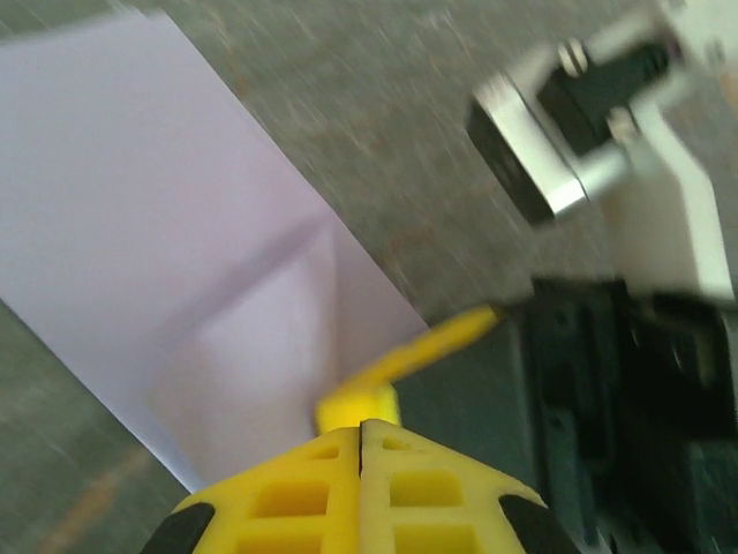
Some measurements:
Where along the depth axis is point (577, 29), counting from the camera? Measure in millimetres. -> It's 324 mm away.
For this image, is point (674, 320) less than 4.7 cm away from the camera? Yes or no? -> No.
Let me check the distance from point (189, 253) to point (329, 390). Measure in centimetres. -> I get 6.4 cm.
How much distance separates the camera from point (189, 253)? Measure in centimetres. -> Point (189, 253) sits about 14.4 cm away.
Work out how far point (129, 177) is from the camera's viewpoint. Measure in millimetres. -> Estimated at 142 mm.
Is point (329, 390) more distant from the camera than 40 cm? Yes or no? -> No.
